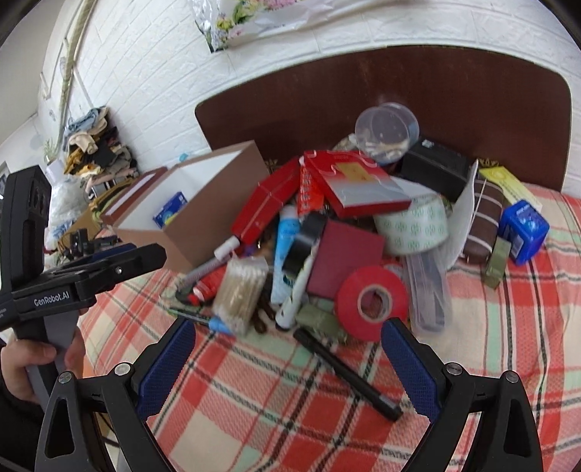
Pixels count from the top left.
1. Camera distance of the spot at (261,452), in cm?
14.9 cm
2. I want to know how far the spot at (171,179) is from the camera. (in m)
0.582 m
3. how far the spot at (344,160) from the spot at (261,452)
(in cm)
36.9 cm
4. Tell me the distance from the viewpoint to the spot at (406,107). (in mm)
326 mm
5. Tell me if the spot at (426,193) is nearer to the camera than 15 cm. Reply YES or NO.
NO
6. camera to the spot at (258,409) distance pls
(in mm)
186 mm
